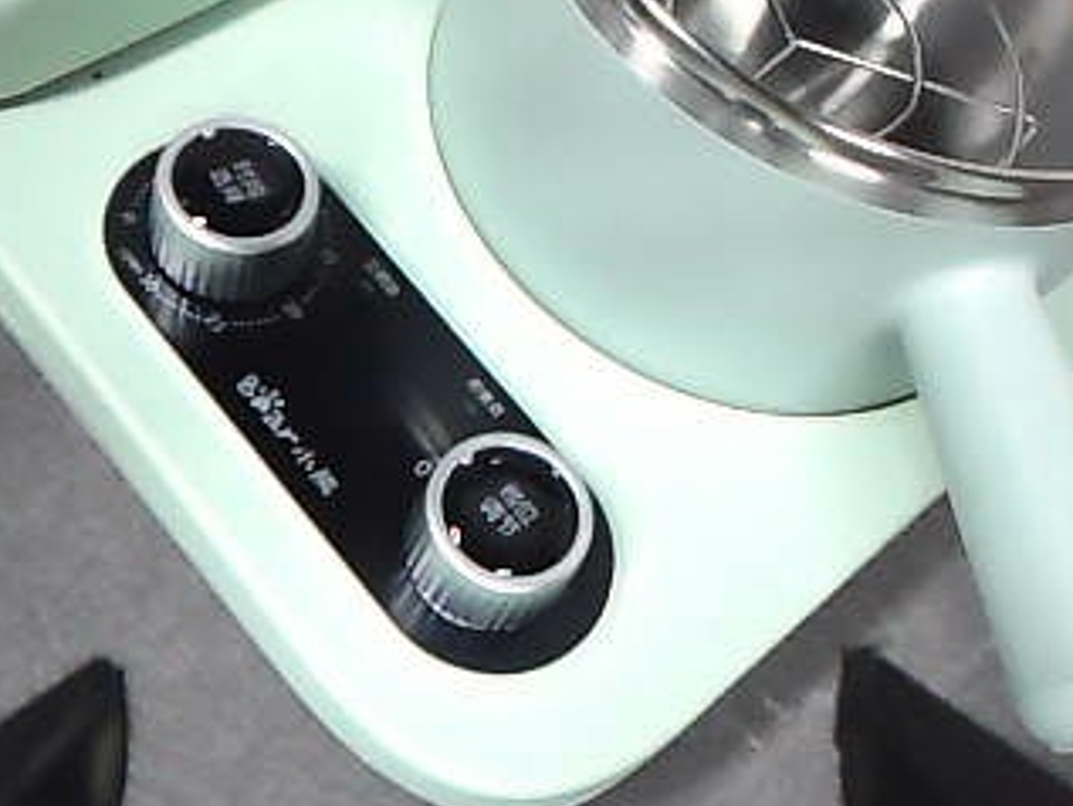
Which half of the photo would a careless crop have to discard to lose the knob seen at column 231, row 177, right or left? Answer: left
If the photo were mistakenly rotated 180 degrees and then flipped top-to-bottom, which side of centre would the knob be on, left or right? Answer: right
